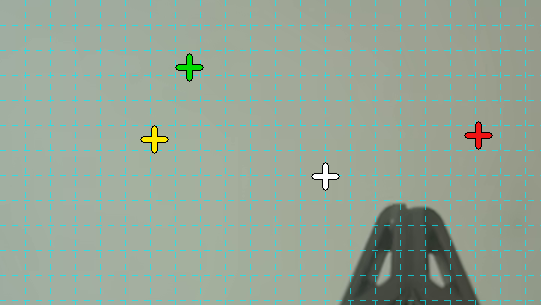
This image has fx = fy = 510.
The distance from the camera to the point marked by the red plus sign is 64.7 centimeters.
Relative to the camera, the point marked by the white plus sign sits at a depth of 70.4 centimeters.
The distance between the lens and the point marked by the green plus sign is 66.4 centimeters.
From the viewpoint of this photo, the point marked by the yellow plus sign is 71.0 centimeters away.
